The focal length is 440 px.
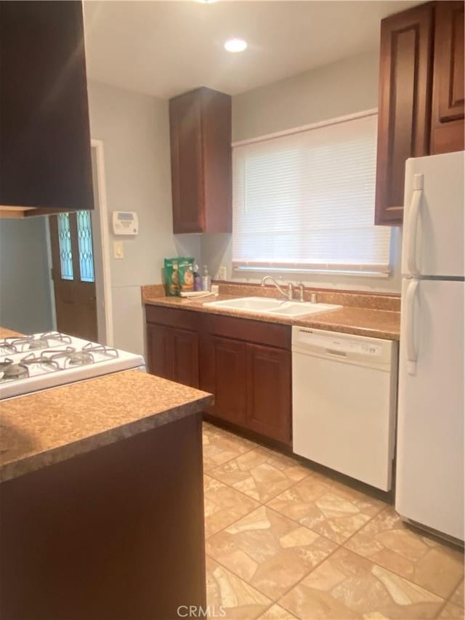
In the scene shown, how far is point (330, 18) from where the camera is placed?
2211mm

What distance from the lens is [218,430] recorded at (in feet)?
10.2

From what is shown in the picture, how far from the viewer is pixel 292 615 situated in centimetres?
155

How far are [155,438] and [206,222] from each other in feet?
8.02

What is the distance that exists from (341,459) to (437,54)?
2.07 m

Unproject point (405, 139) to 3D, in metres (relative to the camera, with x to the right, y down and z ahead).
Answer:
(0.89, -0.88, 2.25)

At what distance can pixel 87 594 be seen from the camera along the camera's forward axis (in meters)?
1.02

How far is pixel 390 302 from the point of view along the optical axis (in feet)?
8.67

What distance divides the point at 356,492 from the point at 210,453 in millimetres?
914

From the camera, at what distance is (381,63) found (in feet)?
7.54

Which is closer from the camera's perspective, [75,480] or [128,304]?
[75,480]

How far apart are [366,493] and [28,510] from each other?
1.86 metres

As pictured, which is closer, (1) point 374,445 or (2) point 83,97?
(2) point 83,97

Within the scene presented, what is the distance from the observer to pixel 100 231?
320 cm

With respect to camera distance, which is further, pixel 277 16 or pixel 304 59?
pixel 304 59

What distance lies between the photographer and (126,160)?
3.27 meters

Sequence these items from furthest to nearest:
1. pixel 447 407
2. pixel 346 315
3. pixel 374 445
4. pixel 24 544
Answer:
1. pixel 346 315
2. pixel 374 445
3. pixel 447 407
4. pixel 24 544

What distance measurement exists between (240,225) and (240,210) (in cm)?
12

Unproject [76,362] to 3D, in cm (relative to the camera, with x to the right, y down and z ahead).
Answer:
(-49, 16, 138)

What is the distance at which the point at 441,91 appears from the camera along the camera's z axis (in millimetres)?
2074

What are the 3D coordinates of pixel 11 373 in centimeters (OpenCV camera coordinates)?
(-62, 18, 123)

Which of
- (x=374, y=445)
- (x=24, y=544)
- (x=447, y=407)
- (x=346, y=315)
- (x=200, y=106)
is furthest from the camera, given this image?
(x=200, y=106)

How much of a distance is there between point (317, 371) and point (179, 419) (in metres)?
1.37
